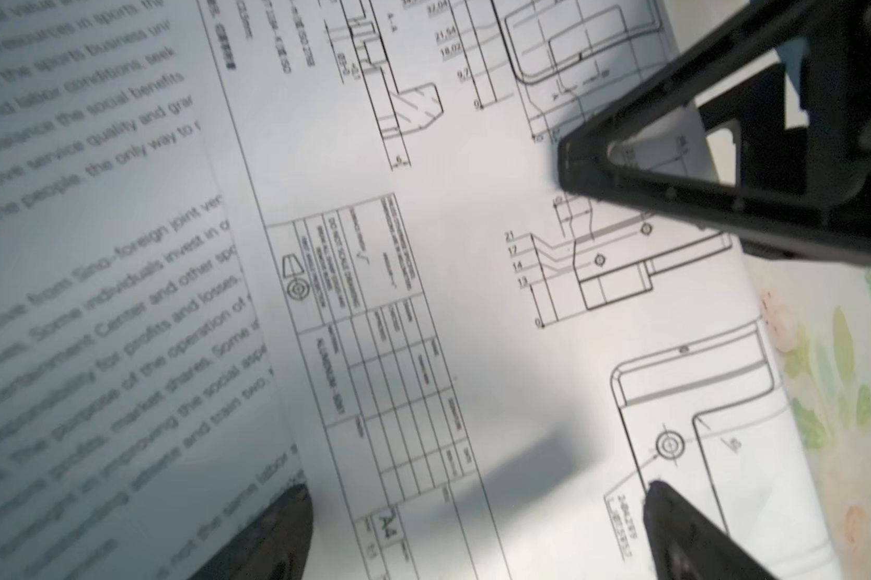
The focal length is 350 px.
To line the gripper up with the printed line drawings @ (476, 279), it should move 0 cm right and 4 cm up.
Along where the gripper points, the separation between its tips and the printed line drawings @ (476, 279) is 4 cm.
